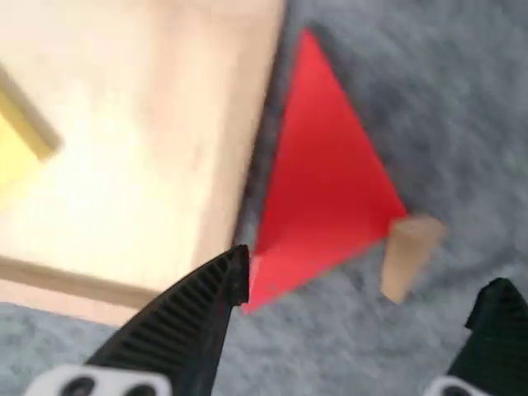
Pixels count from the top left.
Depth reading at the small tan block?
13.2 centimetres, roughly.
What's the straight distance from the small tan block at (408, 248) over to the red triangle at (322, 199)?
3.6 centimetres
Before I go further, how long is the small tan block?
Roughly 3.3 centimetres.
